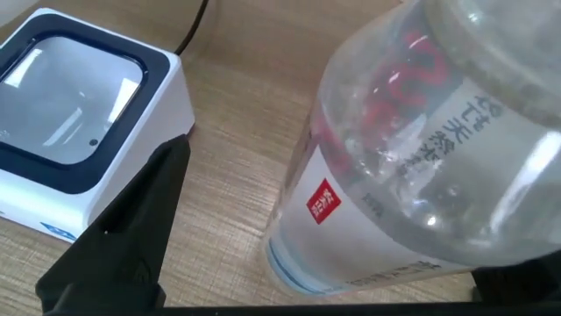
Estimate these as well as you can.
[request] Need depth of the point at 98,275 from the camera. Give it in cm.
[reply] The depth is 6.5cm.
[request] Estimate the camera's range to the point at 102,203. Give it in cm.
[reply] Maybe 14.0cm.
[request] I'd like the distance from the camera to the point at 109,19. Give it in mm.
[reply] The camera is 256mm from the point at 109,19.
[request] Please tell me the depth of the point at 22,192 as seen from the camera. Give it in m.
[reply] Around 0.133m.
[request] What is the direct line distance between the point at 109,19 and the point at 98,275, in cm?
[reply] Looks like 26.8cm.
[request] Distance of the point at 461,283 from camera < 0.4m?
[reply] yes
